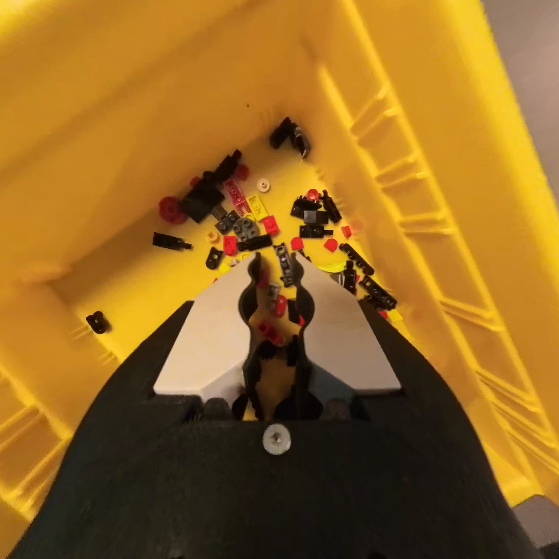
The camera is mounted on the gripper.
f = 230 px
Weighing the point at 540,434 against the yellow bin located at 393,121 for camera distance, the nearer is the yellow bin located at 393,121.
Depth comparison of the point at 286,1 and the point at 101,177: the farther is the point at 101,177.
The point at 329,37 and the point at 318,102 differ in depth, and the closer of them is the point at 329,37.
